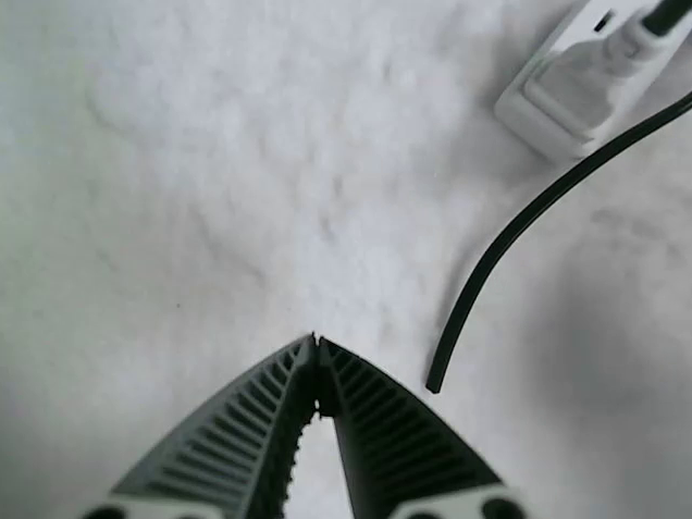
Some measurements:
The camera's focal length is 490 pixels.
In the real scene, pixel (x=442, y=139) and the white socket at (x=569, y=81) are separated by 0.044 metres, point to point.
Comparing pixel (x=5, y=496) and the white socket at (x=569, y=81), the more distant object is pixel (x=5, y=496).
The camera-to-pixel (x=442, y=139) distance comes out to 0.156 metres.
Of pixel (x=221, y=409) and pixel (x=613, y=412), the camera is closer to pixel (x=221, y=409).
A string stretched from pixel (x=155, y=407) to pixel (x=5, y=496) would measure 0.066 metres.
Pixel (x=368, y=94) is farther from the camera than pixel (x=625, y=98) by 0.040 metres.
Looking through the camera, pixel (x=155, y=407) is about 0.168 metres away.
